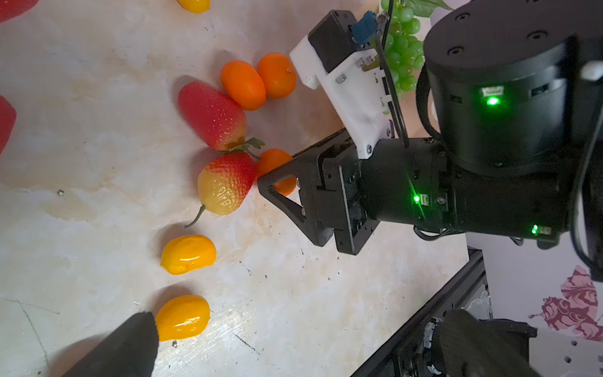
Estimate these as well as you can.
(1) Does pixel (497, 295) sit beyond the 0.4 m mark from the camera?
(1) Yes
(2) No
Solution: (1) Yes
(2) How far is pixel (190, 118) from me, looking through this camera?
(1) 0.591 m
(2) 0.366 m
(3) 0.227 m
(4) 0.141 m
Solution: (3) 0.227 m
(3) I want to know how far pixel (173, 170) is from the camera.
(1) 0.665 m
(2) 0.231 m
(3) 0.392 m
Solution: (2) 0.231 m
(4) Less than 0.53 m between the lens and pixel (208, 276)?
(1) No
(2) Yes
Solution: (2) Yes
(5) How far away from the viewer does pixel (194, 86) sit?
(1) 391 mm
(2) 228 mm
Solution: (2) 228 mm
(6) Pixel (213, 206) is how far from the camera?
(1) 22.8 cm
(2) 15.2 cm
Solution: (1) 22.8 cm
